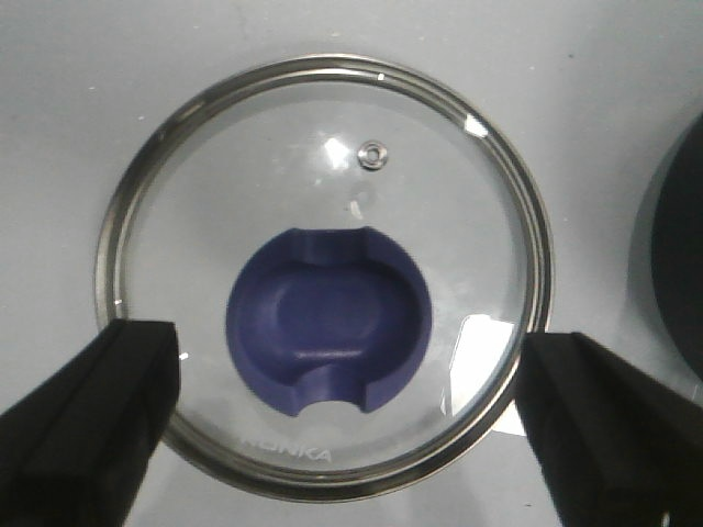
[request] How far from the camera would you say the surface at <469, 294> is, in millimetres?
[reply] Roughly 221 millimetres
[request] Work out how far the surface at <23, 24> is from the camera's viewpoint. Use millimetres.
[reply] Roughly 199 millimetres
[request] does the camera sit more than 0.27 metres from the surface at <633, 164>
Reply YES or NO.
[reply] NO
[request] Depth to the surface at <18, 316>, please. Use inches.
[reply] Roughly 8.3 inches
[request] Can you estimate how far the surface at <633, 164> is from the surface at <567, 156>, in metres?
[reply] Roughly 0.027 metres
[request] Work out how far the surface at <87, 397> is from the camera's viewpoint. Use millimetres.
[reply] Roughly 79 millimetres
